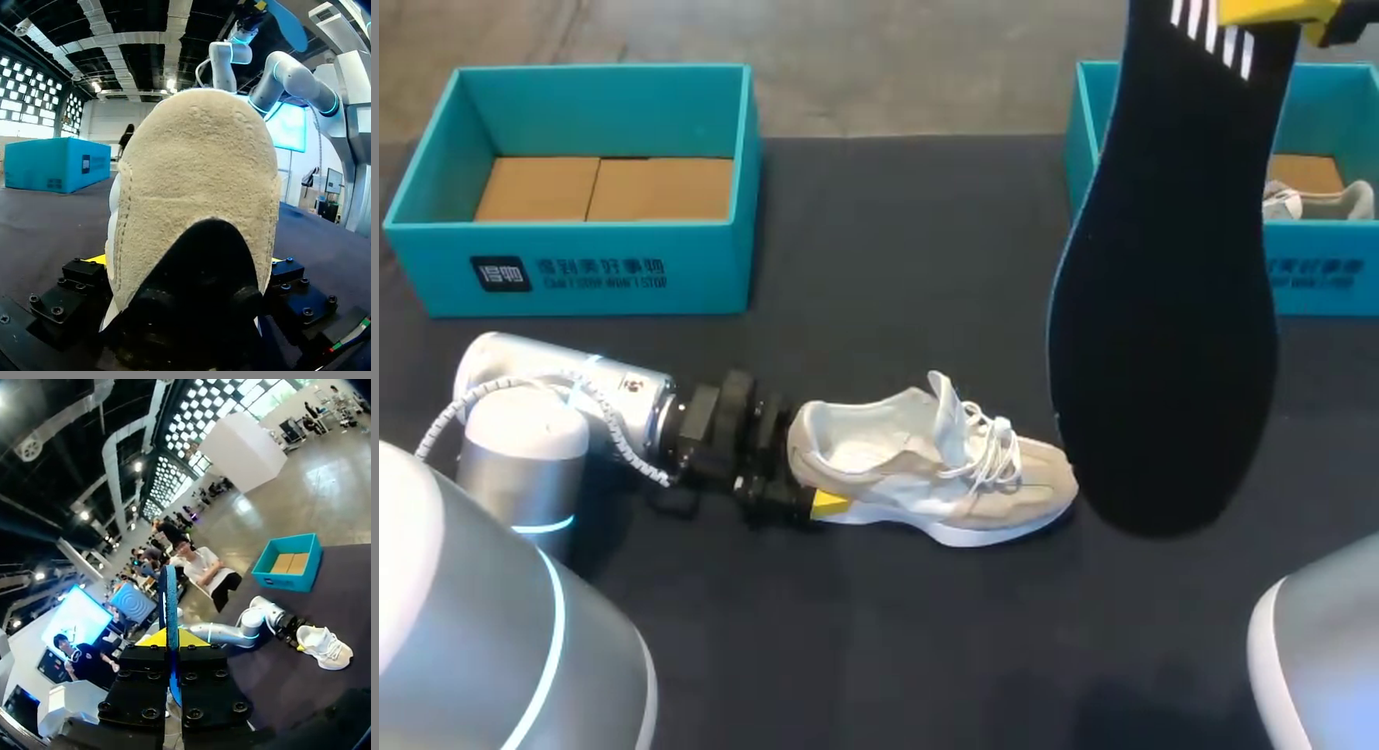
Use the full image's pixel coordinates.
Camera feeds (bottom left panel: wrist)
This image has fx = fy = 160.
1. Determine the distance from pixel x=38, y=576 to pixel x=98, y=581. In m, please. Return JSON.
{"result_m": 2.655}
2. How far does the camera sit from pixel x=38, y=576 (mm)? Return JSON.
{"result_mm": 4367}
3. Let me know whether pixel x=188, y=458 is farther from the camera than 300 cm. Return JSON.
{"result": true}
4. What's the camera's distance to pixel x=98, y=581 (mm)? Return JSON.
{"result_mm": 5835}
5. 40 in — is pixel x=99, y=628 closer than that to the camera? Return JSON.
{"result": false}
